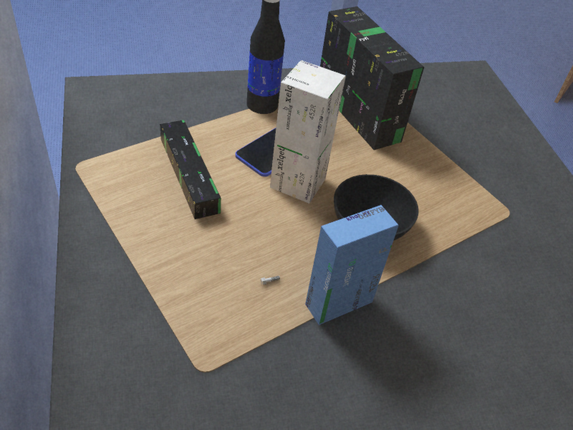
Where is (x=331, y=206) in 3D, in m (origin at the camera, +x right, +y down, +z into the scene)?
(0.074, -0.013, 0.990)

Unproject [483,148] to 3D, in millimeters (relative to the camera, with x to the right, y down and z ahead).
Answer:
(365, -123, 1136)

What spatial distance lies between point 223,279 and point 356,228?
0.231 meters

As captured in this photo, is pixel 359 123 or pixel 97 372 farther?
pixel 359 123

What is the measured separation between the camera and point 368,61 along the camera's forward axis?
1.033 m

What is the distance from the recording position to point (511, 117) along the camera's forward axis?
121.2 cm

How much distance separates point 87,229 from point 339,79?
1.413 feet

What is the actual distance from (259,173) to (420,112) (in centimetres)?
37.5

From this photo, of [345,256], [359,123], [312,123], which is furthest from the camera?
[359,123]

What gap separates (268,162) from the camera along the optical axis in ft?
3.401

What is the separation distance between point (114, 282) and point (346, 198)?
1.229 feet

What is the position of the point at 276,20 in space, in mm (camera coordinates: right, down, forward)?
(-16, -325, 1023)

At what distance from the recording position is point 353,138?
1115 mm

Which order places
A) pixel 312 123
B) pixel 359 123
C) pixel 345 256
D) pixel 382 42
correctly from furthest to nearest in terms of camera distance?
1. pixel 359 123
2. pixel 382 42
3. pixel 312 123
4. pixel 345 256

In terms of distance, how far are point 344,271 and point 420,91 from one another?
2.015 feet

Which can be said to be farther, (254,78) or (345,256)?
(254,78)

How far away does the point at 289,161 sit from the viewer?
3.112ft

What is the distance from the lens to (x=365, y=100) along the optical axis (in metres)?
1.075

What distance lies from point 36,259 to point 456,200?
0.730 metres

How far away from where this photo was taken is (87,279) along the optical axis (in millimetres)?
850

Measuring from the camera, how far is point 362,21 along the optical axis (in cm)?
108.8

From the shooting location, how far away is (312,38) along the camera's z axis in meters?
2.589

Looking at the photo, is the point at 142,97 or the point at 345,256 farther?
the point at 142,97
